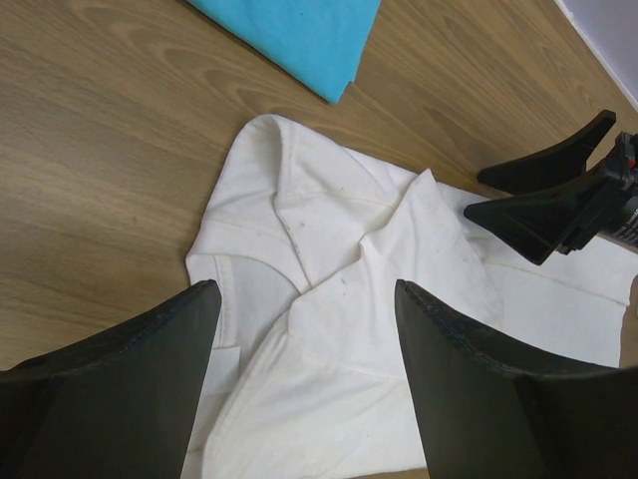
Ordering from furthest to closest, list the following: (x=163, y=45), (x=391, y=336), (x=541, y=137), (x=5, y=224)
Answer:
(x=541, y=137) → (x=391, y=336) → (x=163, y=45) → (x=5, y=224)

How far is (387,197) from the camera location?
32.1 centimetres

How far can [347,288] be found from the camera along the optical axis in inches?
11.99

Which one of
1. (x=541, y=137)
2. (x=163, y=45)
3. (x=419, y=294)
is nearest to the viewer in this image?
(x=419, y=294)

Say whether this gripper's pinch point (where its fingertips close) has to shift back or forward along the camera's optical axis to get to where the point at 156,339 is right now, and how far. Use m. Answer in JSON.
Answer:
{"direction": "back", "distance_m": 0.054}

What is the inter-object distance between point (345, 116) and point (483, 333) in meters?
0.257

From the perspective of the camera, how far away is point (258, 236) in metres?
0.273

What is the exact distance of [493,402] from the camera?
2.66 inches

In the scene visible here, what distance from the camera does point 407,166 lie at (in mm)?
353

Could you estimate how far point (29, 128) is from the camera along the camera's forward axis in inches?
8.13

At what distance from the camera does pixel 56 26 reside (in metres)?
0.211

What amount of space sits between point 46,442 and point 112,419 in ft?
0.053

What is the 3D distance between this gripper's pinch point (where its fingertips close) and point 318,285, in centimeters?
14.8

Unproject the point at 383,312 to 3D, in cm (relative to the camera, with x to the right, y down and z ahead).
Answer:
(5.2, 5.7, 32.9)

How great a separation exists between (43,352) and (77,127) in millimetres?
127

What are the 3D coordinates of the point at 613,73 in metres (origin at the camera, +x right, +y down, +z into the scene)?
(0.433, -0.254, 0.572)

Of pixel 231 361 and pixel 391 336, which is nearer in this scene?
pixel 231 361

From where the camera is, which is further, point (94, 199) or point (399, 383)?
point (399, 383)

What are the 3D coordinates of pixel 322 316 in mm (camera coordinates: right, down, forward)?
(1, 55, 298)

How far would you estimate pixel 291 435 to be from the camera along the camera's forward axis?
0.943 ft

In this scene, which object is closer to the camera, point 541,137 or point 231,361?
point 231,361

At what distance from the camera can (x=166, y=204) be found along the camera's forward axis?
24.5cm

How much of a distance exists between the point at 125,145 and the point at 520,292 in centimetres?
42.8

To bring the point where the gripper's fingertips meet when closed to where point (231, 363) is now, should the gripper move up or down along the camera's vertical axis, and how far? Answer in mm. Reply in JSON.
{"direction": "down", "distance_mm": 65}

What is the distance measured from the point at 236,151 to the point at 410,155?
0.166 meters

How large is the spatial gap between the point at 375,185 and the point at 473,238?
0.461ft

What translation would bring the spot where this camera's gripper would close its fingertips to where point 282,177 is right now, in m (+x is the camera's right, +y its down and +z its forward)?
(-0.021, -0.063, 0.119)
